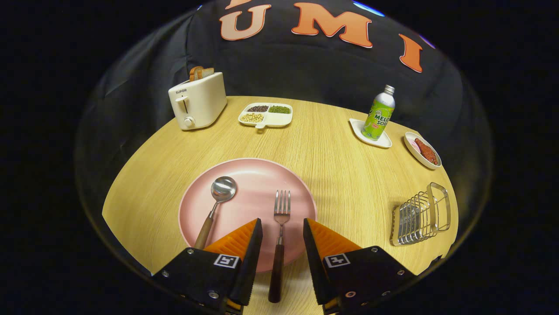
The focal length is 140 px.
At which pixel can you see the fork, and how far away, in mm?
(279, 236), 167 mm

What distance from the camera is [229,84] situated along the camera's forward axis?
0.662 metres

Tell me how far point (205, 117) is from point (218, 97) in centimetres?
10.2

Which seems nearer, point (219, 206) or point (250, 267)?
point (250, 267)

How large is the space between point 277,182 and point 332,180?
10.3 centimetres

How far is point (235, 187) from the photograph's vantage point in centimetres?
21.8

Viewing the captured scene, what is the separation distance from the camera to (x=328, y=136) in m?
0.363

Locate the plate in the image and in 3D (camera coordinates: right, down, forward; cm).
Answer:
[249,175], at (-6.1, 2.4, 24.4)

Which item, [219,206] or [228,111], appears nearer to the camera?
[219,206]

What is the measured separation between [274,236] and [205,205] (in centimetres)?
11.8

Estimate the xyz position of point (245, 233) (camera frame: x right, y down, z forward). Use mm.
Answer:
(-35, 73, 111)

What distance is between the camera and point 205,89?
28.6 cm

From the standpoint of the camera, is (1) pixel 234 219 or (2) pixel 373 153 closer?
(1) pixel 234 219

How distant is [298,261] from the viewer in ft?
0.489

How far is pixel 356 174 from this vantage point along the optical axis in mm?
268

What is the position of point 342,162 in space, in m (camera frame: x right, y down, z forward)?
(0.128, -0.003, 0.293)

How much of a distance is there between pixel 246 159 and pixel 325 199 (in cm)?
15.5

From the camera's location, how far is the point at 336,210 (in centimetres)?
21.0

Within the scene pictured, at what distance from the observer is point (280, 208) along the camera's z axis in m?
0.200
